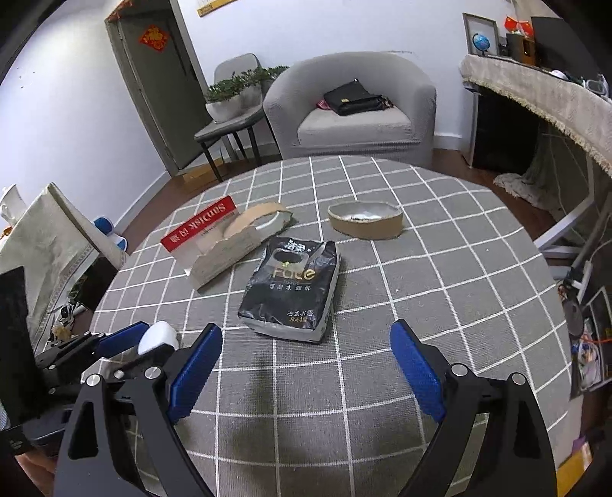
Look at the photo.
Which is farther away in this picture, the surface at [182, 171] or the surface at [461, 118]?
The surface at [182, 171]

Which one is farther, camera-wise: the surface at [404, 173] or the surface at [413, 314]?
The surface at [404, 173]

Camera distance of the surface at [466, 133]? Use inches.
Roughly 40.0 inches

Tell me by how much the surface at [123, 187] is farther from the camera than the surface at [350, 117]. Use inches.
Roughly 25.8 inches

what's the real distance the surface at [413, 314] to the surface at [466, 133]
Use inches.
Roughly 58.3 inches

